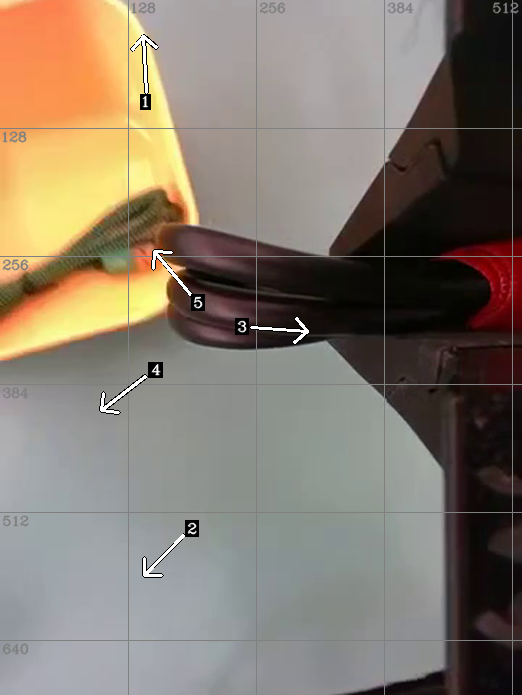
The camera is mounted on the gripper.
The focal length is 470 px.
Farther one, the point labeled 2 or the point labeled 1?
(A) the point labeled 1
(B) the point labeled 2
(B)
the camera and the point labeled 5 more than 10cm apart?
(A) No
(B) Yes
(B)
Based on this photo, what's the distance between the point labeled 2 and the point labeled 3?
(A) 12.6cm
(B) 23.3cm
(B)
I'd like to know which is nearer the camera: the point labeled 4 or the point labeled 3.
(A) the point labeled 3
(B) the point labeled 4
(A)
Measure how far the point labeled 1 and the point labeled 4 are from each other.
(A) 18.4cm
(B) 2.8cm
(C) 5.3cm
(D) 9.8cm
(A)
